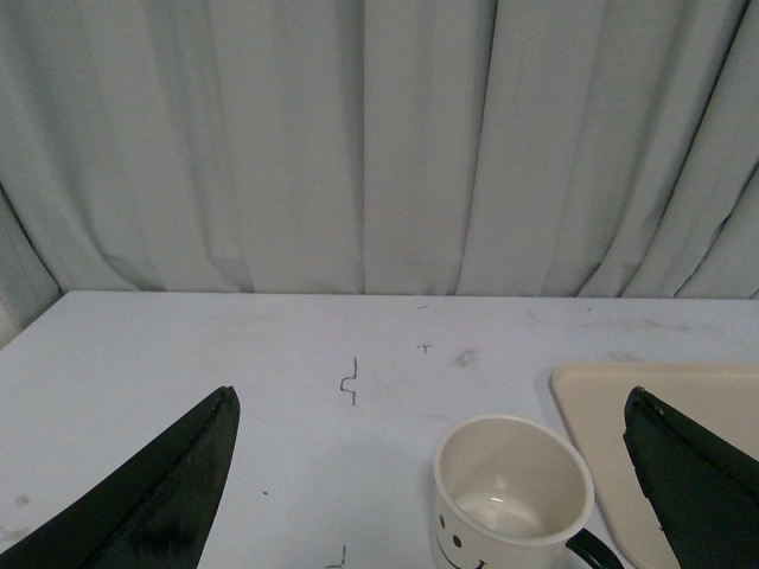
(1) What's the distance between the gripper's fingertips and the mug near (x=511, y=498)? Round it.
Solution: 31cm.
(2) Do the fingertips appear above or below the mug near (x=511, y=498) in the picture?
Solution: Above.
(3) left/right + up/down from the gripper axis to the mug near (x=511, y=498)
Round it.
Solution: 9cm right and 25cm down.
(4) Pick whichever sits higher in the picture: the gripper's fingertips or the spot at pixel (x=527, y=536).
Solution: The gripper's fingertips.
